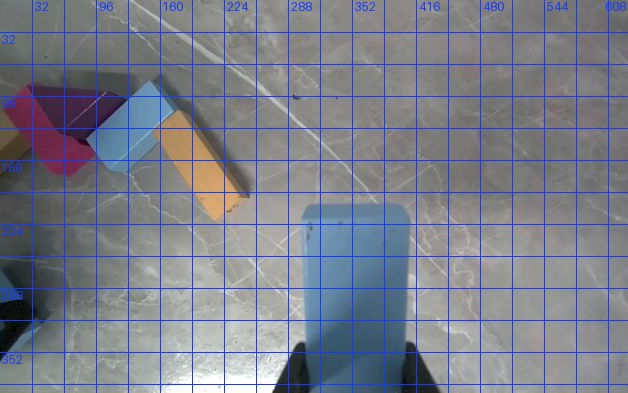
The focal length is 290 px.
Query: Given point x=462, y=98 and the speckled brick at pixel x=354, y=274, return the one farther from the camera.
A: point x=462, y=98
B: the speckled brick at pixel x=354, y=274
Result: A: point x=462, y=98
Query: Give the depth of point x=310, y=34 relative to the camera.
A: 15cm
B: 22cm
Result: B: 22cm
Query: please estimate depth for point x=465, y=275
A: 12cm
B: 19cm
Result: B: 19cm
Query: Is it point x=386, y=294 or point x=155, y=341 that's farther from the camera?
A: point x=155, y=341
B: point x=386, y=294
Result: A: point x=155, y=341
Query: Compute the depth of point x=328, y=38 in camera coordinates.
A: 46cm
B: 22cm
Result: B: 22cm
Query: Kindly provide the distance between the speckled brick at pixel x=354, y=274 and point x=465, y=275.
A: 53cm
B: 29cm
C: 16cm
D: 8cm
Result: C: 16cm
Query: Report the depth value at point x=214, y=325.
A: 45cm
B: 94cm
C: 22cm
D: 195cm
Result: C: 22cm
